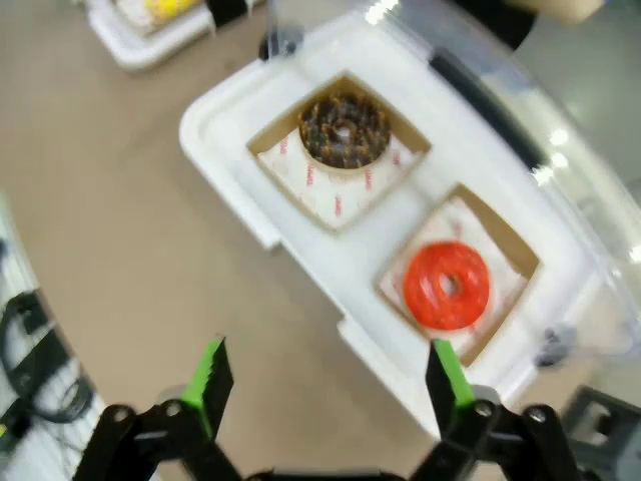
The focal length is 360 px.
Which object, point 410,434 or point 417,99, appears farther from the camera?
point 417,99

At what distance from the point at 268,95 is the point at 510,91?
0.27 m

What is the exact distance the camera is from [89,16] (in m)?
0.38

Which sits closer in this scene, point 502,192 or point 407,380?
point 407,380

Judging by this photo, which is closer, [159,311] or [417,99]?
[159,311]

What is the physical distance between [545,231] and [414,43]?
11.54 inches

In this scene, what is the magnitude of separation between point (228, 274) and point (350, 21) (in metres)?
0.33

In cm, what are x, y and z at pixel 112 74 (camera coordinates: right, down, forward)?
(-27.9, -23.1, 39.0)

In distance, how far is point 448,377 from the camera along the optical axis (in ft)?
0.35

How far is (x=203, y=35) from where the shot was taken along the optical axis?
1.321 feet

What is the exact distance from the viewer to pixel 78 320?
0.34 m

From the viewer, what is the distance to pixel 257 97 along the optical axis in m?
0.37

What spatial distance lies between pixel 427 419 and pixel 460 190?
0.749ft

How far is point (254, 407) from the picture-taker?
1.088ft

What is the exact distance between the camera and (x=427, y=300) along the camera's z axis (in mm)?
314

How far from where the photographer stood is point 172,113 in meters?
0.38

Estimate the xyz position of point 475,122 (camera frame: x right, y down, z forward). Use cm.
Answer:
(18.2, -14.8, 38.5)

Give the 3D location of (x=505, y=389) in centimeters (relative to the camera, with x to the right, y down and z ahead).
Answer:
(18.9, 14.5, 31.9)

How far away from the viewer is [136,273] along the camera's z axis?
0.35 m

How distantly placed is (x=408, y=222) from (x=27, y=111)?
21.63 inches

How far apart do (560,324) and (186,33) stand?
0.56 meters
